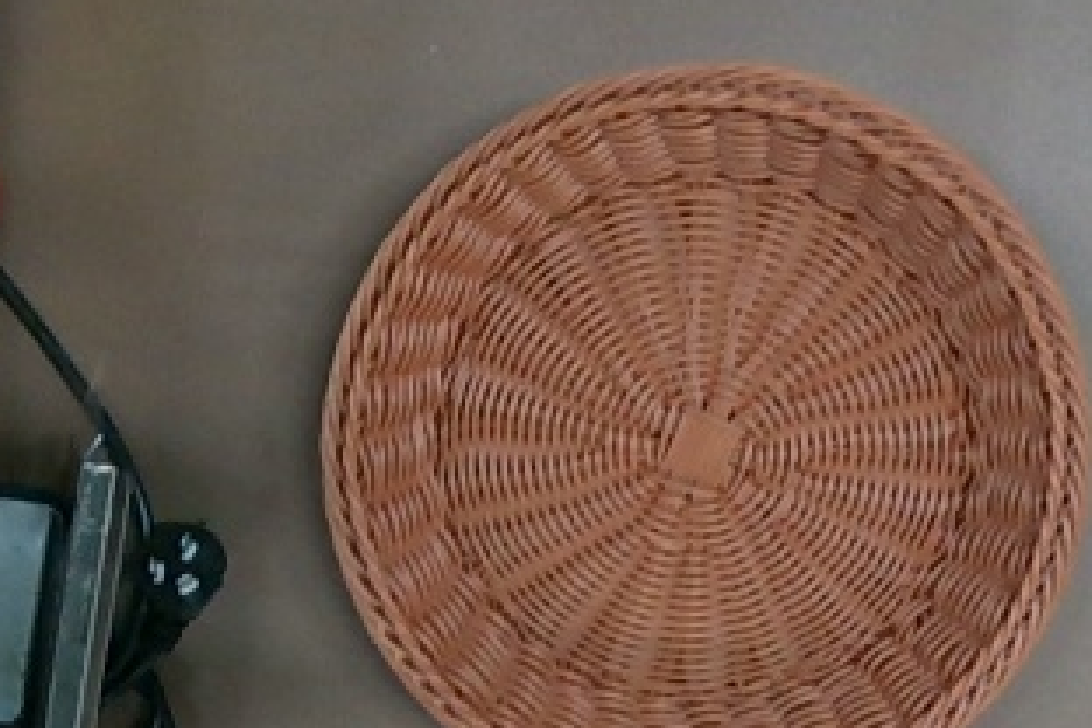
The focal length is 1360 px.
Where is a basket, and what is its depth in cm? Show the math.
Location: (705, 446)
Opposite edges: (323, 446), (1086, 446)
Apparent size = 1086 - 323 = 763 px
Real size ≈ 29.0 cm
Depth = focal length × real size / apparent size = 1360 × 29.0 / 763 = 51.7 cm
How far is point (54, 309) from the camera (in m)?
0.566
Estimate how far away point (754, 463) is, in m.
0.551
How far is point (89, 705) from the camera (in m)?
0.520
